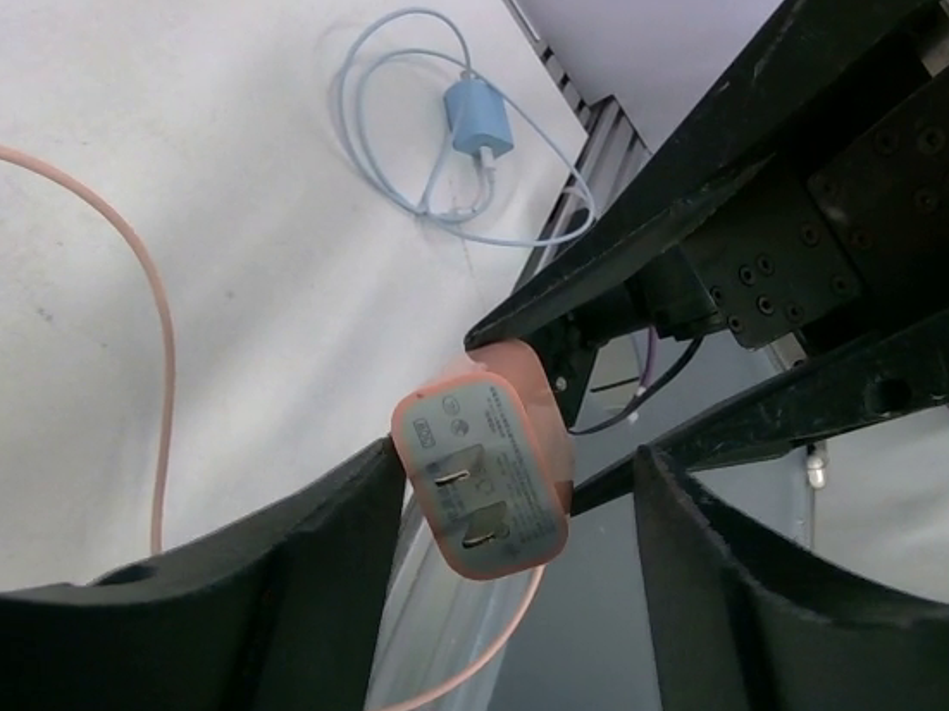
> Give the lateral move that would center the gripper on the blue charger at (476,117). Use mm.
For the blue charger at (476,117): 46 mm left.
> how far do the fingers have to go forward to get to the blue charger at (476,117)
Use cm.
That'd be 34.6 cm.
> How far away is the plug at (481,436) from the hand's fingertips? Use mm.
Approximately 20 mm.
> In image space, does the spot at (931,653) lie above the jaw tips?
No.
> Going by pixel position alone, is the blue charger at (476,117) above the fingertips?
Yes.
